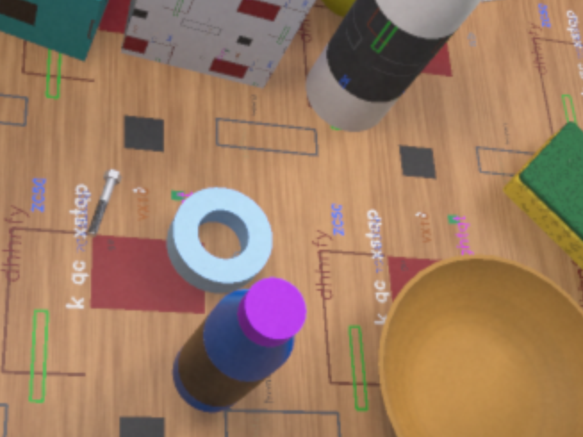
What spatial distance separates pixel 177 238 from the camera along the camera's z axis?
558 millimetres

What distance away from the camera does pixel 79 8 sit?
55.8cm

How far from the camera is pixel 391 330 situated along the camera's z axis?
0.572 m

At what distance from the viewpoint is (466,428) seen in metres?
0.588

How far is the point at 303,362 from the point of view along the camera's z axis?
0.574 meters

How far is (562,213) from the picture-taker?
0.649m

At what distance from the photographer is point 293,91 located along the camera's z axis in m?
0.650

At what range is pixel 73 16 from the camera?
1.857 feet
